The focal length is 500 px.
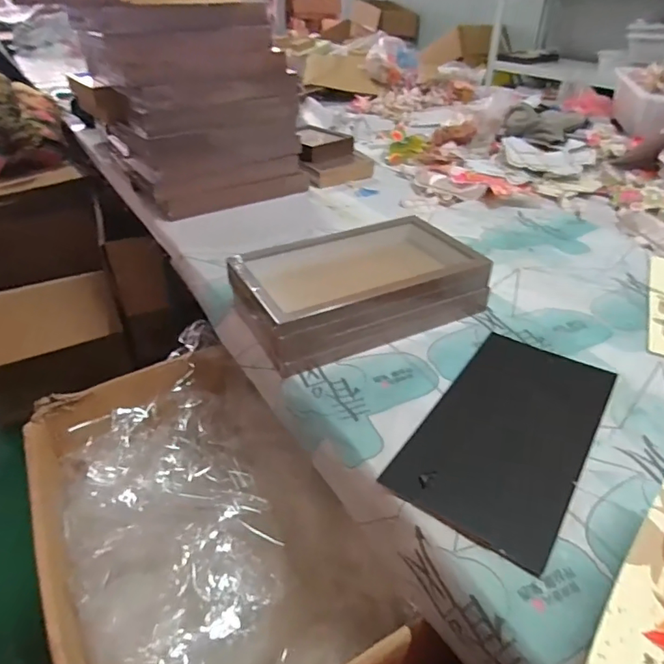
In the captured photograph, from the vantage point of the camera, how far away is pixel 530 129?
1.453 m

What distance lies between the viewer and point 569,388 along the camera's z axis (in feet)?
2.108

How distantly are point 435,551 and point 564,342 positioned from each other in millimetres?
395

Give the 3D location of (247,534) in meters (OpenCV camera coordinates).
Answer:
(-0.112, 0.267, 0.679)

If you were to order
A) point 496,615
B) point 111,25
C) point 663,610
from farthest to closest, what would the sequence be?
point 111,25 > point 496,615 > point 663,610

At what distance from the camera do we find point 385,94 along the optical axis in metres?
1.994

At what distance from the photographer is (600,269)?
0.909m

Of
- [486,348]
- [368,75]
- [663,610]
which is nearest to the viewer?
[663,610]

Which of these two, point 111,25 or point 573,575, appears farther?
point 111,25

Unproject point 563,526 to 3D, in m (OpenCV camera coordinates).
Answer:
(0.222, 0.185, 0.488)

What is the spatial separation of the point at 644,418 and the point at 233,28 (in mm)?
1043

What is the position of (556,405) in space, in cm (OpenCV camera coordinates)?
(27.7, 8.9, 61.9)

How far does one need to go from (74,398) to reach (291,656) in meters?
0.470

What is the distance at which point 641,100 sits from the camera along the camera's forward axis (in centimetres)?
147.3

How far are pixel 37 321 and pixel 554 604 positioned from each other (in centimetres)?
146.7

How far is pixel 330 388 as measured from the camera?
25.60 inches

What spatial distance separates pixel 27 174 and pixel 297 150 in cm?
111.0

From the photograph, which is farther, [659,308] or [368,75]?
[368,75]

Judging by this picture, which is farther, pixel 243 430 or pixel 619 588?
pixel 243 430

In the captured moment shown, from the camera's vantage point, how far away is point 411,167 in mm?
1347

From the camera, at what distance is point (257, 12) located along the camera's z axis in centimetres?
103.3

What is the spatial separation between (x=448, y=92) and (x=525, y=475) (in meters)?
1.919

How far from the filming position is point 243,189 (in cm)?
115.4
